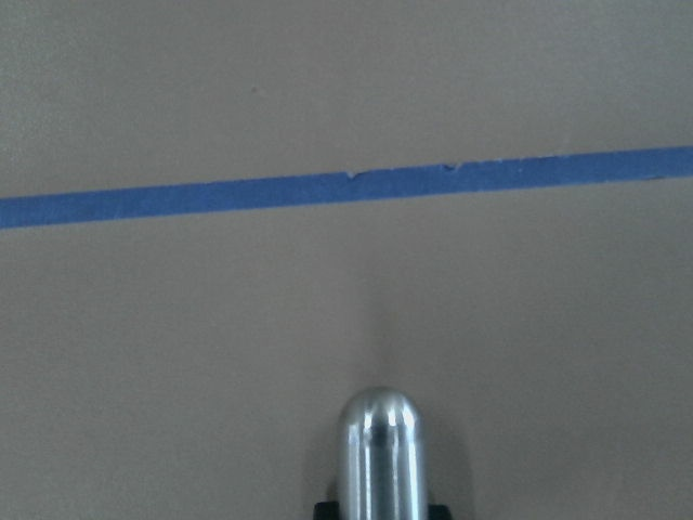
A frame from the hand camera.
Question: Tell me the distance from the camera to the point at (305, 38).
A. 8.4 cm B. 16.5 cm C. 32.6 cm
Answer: B.

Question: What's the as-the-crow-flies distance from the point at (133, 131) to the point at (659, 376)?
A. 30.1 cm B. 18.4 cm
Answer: B.

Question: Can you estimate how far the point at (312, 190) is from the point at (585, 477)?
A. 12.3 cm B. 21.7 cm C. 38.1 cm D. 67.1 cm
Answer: A.

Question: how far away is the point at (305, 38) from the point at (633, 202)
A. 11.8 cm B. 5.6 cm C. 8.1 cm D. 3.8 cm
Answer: A.

